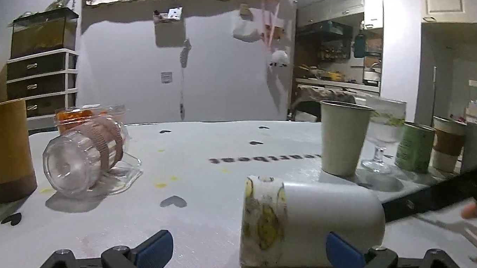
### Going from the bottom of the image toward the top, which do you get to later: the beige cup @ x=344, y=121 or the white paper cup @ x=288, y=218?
The beige cup.

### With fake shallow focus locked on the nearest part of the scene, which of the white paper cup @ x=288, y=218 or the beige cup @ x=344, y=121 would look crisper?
The white paper cup.

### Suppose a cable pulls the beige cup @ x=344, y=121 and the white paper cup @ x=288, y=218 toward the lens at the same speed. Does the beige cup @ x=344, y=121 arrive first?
No.

